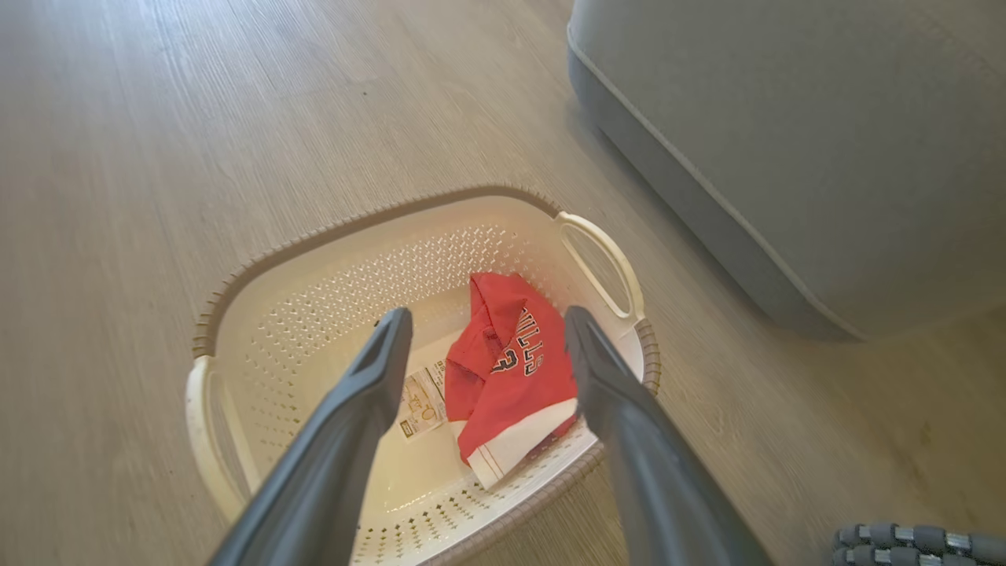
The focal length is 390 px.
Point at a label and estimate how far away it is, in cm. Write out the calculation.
Position in the image: (420, 409)
Edge pixels: (420, 369), (422, 434)
Apparent size = √((422 - 420)² + (434 - 369)²) = 65 px
Actual size ≈ 6.2 cm
Depth = focal length × actual size / apparent size = 390 × 6.2 / 65 = 37.2 cm
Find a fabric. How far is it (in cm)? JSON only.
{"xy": [819, 103], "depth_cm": 33.9}
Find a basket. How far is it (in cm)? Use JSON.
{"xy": [299, 305], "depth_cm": 31.4}
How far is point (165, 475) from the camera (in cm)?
32.2
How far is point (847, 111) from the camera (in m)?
0.32
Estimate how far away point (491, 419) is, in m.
0.30
